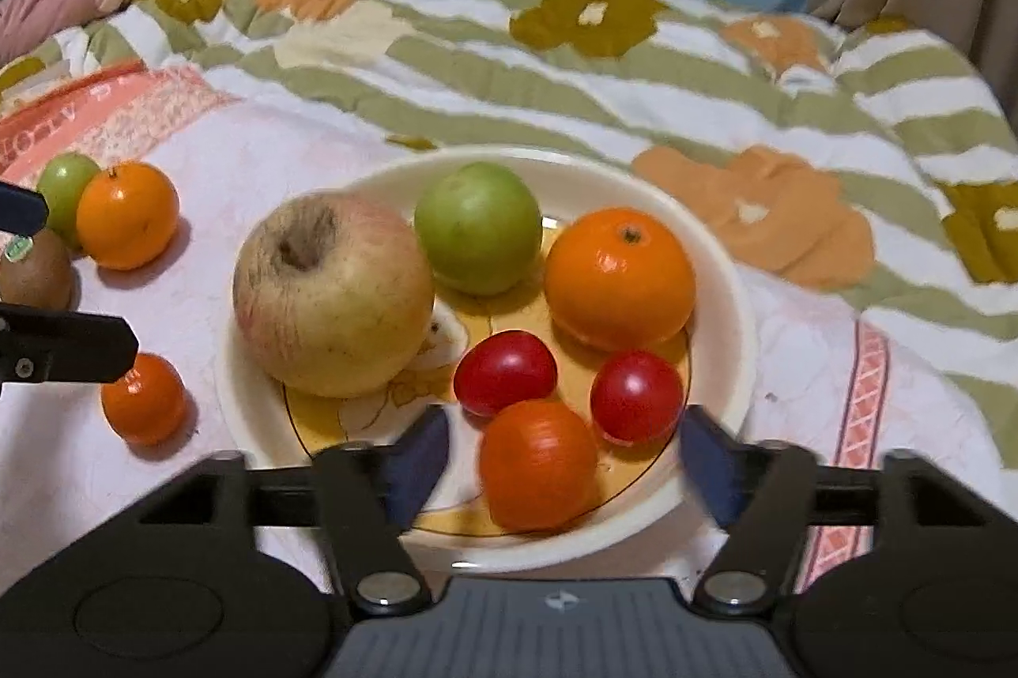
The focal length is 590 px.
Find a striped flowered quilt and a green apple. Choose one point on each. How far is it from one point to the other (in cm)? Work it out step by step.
Striped flowered quilt: at (860, 167), depth ≈ 62.8 cm
Green apple: at (478, 220), depth ≈ 22.4 cm
Gap across the image ≈ 40.4 cm
Depth gap = 62.8 − 22.4 = 40.4 cm
Total distance = √(gap across the image² + depth gap²) = √(40.4² + 40.4²) = 57.1 cm
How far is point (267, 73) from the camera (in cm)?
82.0
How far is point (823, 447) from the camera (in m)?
0.207
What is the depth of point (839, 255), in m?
0.546
